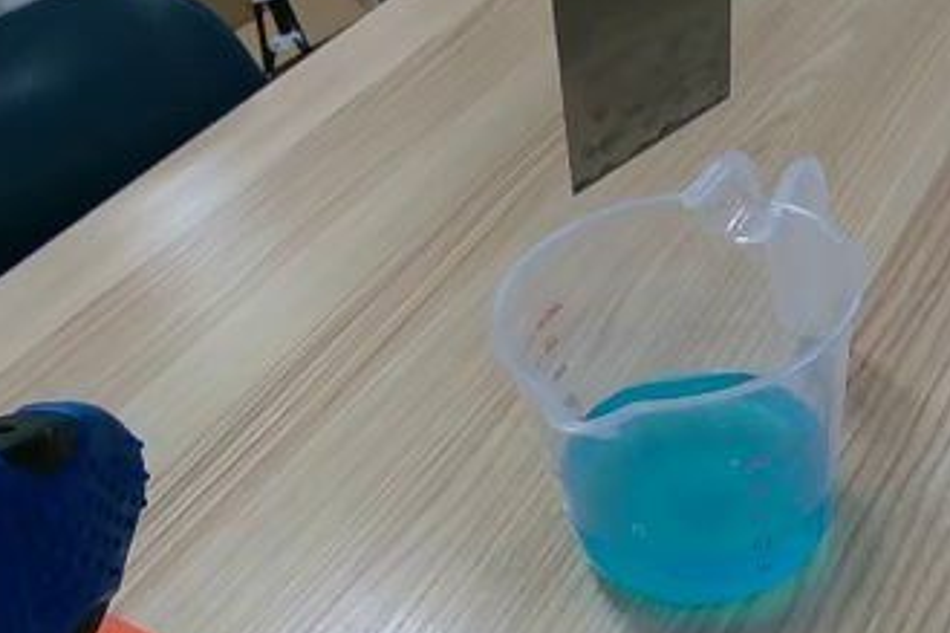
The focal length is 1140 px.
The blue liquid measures 6.6 cm across.
